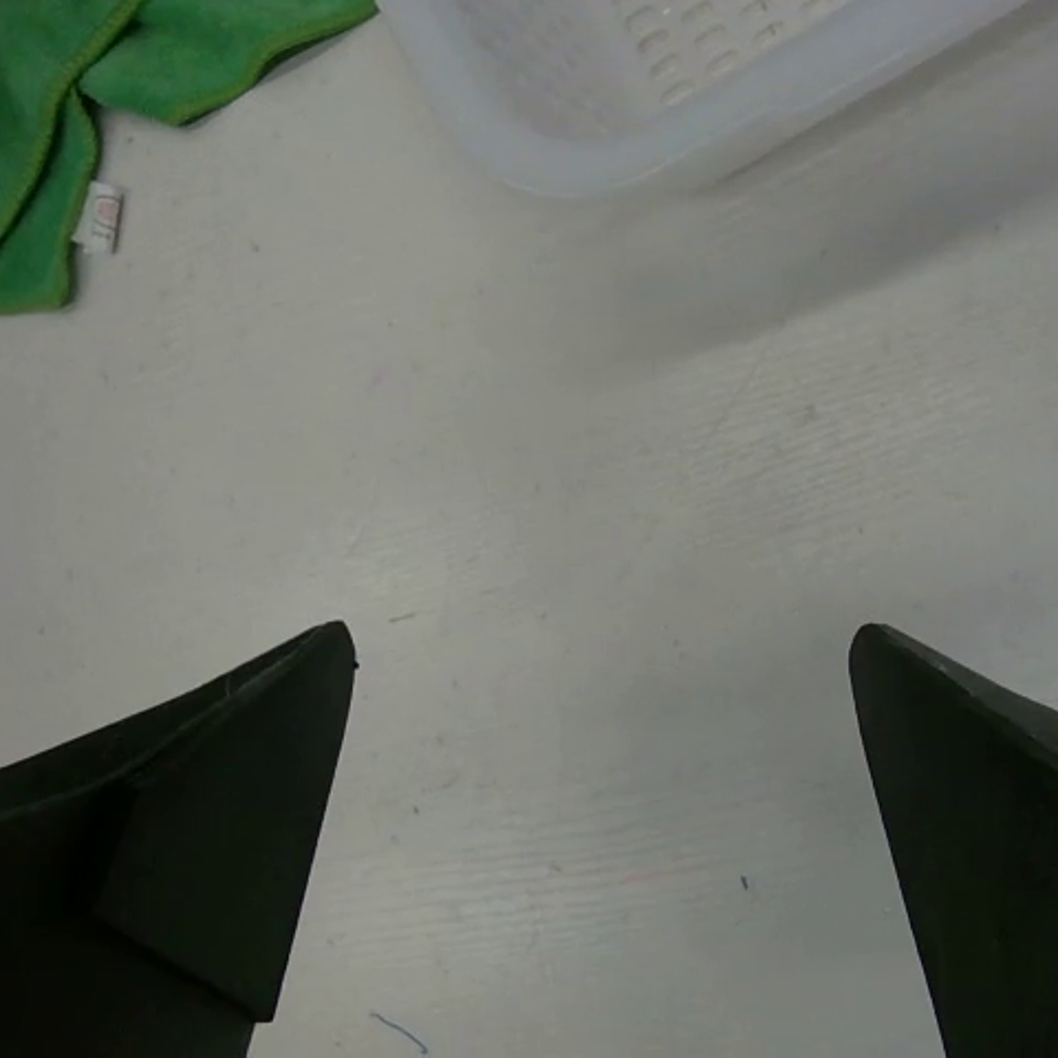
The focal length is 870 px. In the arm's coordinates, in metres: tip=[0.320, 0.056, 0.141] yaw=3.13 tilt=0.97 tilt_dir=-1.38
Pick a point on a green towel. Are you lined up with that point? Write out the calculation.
Green towel: pixel (18, 133)
Going straight down, the gripper lands at: (721, 626)
Gap right in the image ≈ -0.258 m
Gap up in the image ≈ 0.183 m
Image right, in the arm's axes = (cos(yaw), sin(yaw)) = (cos(3.13), sin(3.13)) = (-1.000, 0.012)
Image up, in the arm's axes = (-sin(yaw), cos(yaw)) = (-0.012, -1.000)
Move = gap right * image right + gap up * image up = -0.258 * (-1.000, 0.012) + 0.183 * (-0.012, -1.000) = (0.256, -0.186) m
New position = tip + move = (0.320, 0.056) + (0.256, -0.186) = (0.576, -0.130) m
Distance to move = sqrt(0.256^2 + (-0.186)^2) = 0.316 m
Lined up (within 0.02 m)? 0.316 >= 0.02, so no
